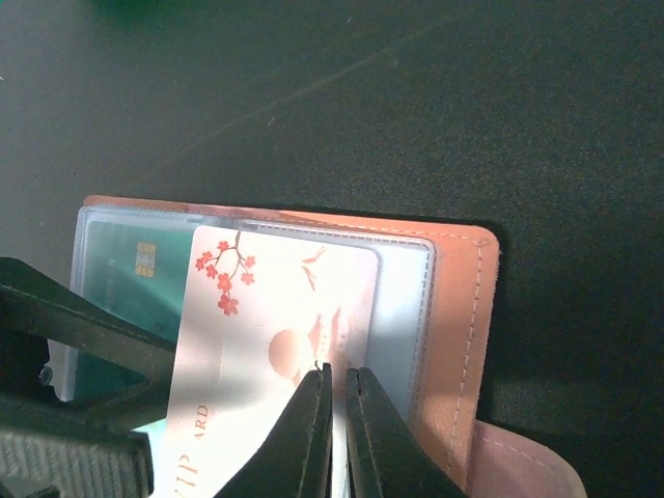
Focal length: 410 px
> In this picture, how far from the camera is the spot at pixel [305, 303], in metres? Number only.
0.100
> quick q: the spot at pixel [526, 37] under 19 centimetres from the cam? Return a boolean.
true
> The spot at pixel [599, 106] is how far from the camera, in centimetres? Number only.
7.9
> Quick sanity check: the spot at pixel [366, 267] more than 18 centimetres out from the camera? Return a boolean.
false
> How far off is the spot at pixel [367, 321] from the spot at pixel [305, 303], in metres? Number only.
0.016
